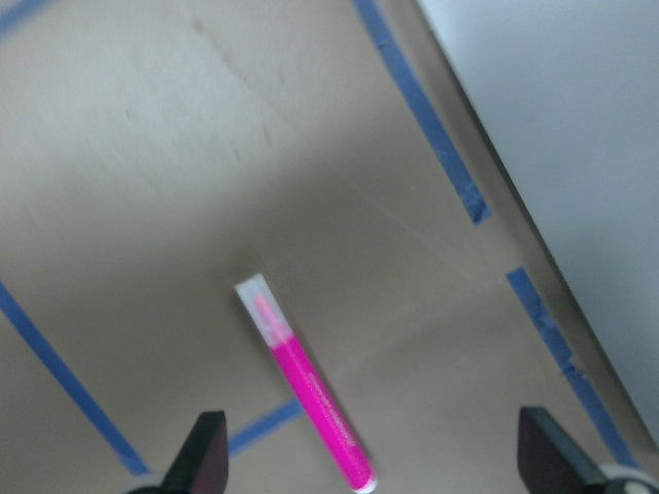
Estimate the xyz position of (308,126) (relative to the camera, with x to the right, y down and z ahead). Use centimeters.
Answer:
(-1.2, -6.2, 24.1)

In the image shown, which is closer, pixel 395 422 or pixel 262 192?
pixel 262 192

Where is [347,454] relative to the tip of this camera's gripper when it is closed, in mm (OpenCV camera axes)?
(-4, 56, 104)

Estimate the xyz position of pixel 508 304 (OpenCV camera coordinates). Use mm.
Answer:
(94, 30, 256)

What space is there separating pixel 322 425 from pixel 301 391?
0.023 m

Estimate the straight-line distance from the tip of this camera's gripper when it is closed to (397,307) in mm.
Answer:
103

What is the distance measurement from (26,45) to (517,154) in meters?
0.249

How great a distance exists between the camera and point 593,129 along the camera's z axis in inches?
9.12

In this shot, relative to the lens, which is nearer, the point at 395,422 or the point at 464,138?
the point at 464,138

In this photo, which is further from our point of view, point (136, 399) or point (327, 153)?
point (136, 399)

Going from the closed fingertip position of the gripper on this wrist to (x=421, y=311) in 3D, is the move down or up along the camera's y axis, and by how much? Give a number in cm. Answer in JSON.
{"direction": "up", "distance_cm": 2.4}

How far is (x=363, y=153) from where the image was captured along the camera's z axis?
24.3 centimetres

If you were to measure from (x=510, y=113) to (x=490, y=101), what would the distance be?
0.037 ft

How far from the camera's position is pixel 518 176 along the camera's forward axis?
236mm

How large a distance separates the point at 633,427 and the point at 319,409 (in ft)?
0.581

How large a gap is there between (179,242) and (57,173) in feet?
0.235

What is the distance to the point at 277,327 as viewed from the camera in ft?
0.826

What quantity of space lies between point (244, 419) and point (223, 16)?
0.701 feet

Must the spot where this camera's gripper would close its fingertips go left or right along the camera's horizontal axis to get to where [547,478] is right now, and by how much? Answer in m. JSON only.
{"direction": "right", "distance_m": 0.044}

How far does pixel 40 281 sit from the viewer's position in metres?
0.258

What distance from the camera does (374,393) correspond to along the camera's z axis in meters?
0.267

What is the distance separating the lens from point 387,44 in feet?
0.766

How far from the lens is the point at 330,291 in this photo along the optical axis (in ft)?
0.842

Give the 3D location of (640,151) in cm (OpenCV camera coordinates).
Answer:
(15.1, -4.8, 23.3)

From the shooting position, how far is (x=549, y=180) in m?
0.237
